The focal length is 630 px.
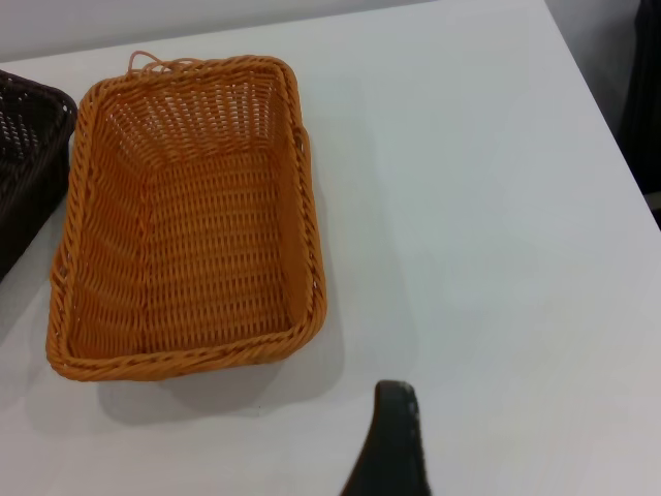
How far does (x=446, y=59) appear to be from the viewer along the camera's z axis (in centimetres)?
68.5

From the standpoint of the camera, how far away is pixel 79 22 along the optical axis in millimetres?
755

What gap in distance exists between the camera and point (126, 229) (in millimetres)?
564

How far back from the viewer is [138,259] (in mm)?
559

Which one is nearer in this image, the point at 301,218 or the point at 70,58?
the point at 301,218

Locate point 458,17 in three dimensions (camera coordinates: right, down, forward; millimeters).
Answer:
(152, -271, 724)

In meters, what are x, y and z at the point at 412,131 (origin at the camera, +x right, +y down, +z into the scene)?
(0.088, -0.122, 0.631)

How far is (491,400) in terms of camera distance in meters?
0.471

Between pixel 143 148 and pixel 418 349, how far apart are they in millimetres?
332

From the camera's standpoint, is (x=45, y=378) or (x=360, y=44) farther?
(x=360, y=44)

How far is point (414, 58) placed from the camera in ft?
2.265

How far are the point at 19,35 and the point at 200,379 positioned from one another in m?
0.520

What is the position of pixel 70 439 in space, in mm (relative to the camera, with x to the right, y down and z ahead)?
(-194, 142, 484)

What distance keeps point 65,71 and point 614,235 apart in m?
0.621

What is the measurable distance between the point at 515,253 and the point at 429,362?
128 mm

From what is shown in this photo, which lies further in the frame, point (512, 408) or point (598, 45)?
point (598, 45)

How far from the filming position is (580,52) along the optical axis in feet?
2.813

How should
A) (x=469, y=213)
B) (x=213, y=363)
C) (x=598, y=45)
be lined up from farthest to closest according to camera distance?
1. (x=598, y=45)
2. (x=469, y=213)
3. (x=213, y=363)

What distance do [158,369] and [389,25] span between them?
497 millimetres

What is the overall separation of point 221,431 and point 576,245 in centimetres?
33.2

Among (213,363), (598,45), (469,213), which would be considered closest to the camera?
(213,363)

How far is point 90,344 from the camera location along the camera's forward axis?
0.466 m

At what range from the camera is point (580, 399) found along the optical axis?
466 mm
